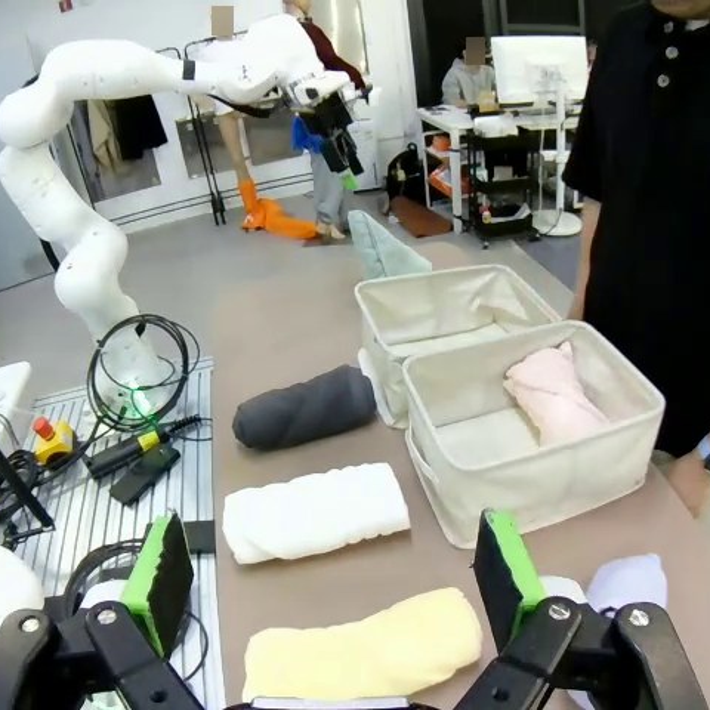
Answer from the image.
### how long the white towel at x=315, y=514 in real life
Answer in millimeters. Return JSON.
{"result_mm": 212}

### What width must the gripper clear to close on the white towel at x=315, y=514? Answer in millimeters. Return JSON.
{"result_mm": 93}

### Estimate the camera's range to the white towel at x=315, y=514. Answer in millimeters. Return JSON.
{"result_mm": 603}

